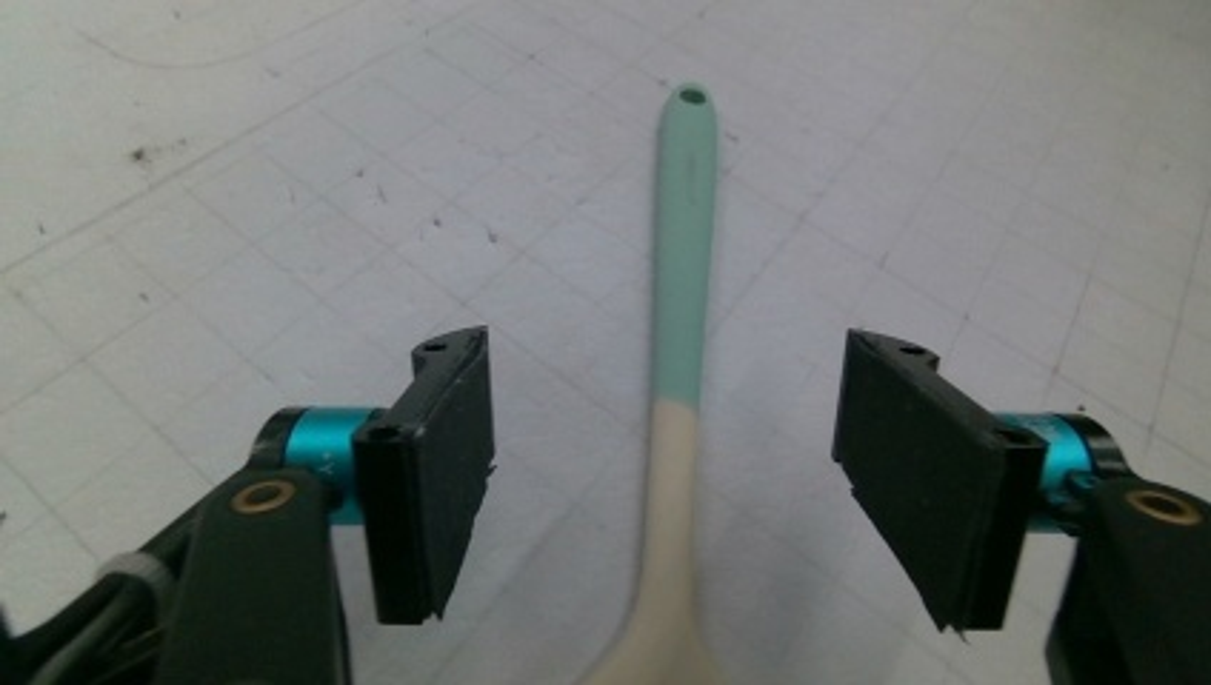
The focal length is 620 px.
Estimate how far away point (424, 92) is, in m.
0.174
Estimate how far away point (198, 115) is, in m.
0.160
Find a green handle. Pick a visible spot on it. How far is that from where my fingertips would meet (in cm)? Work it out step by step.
Where the fingertips would meet: pixel (662, 376), depth: about 11.2 cm
Green handle: pixel (686, 172), depth: about 16.3 cm
Ahead = object depth - fingertip depth = 16.3 - 11.2 = 5.1 cm
Right of the fingertips: about 1.1 cm
Down from the fingertips: about -5.1 cm
Total distance = sqrt(ahead^2 + right^2 + down^2) = sqrt(5.1^2 + 1.1^2 + (-5.1)^2) = 7.3 cm
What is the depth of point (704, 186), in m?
0.162
